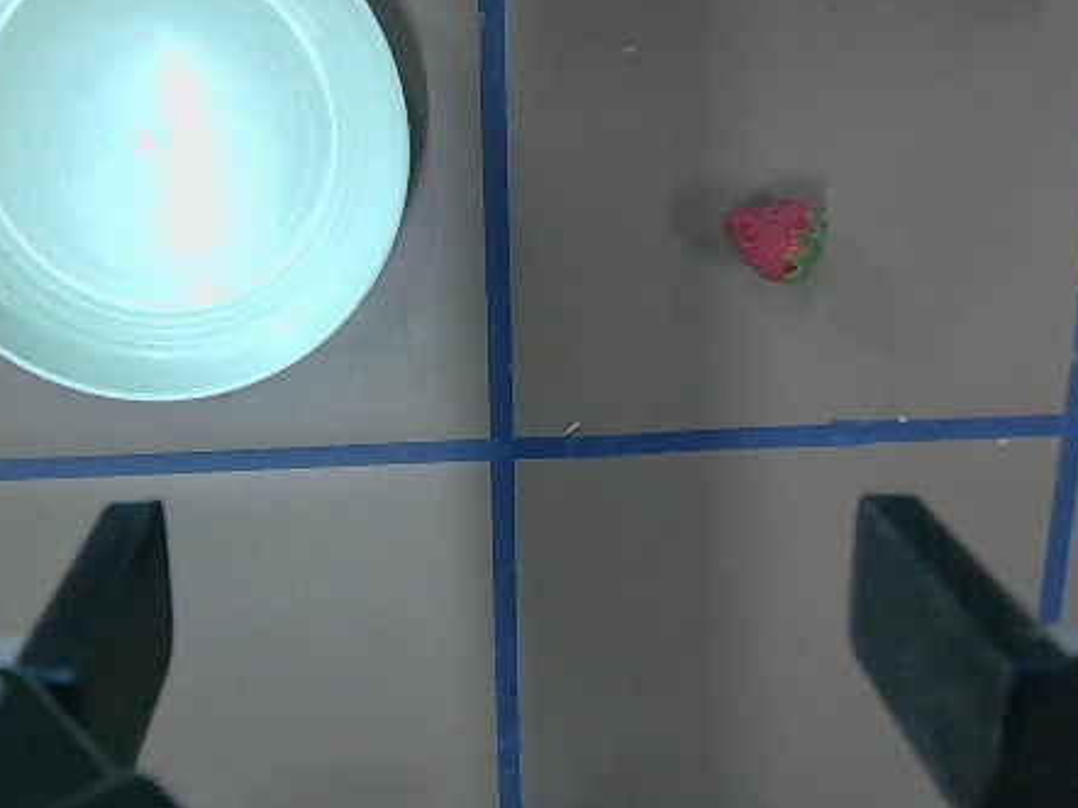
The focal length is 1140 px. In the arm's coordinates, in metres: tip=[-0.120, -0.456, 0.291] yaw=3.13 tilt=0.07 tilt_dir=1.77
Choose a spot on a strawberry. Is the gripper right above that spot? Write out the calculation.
Strawberry: pixel (779, 235)
Where the gripper would land: (462, 140)
Gap right in the image ≈ 0.117 m
Gap up in the image ≈ -0.034 m
Image right, in the arm's axes = (cos(yaw), sin(yaw)) = (cos(3.13), sin(3.13)) = (-1.000, 0.012)
Image up, in the arm's axes = (-sin(yaw), cos(yaw)) = (-0.012, -1.000)
Move = gap right · image right + gap up · image up = 0.117 · (-1.000, 0.012) + (-0.034) · (-0.012, -1.000) = (-0.117, 0.035) m
Target = tip + move = (-0.120, -0.456) + (-0.117, 0.035) = (-0.237, -0.421) m
Distance to move = √((-0.117)² + 0.035²) = 0.122 m
Lined up (within 0.02 m)? 0.122 ≥ 0.02, so no
